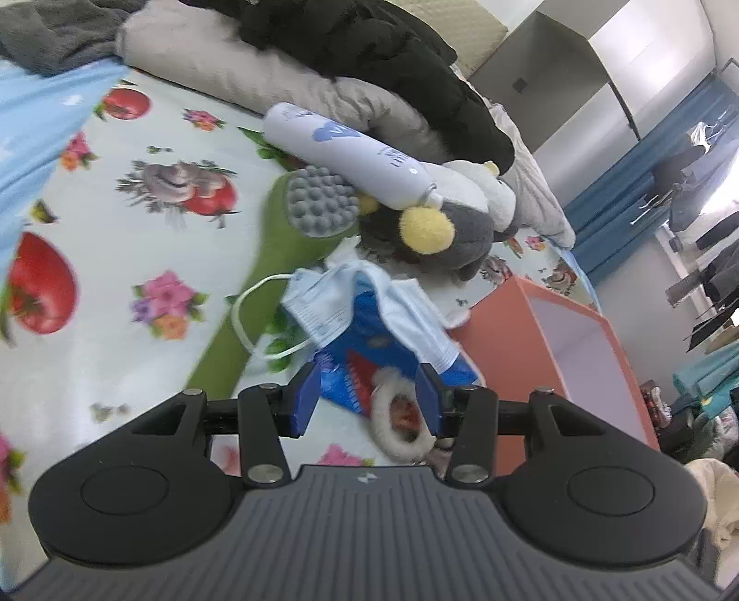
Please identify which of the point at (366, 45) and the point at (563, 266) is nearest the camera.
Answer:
The point at (366, 45).
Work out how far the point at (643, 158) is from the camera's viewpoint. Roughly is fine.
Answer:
1770 millimeters.
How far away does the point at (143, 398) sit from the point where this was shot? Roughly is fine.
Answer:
177 millimeters.
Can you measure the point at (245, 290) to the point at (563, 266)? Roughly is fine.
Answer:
699 millimeters.
